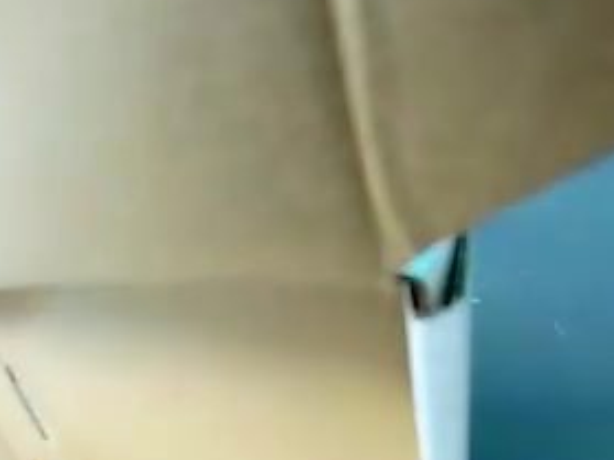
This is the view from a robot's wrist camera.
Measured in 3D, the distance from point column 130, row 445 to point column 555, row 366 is 7 inches.
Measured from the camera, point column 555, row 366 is 6 inches away.
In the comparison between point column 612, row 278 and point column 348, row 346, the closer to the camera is point column 348, row 346.
